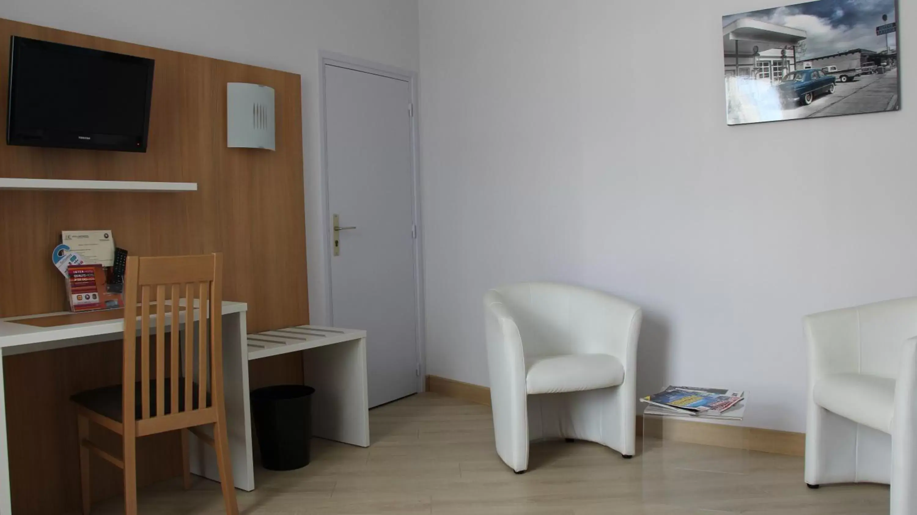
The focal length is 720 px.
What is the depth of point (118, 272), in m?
2.963
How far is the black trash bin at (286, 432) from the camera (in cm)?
330.1
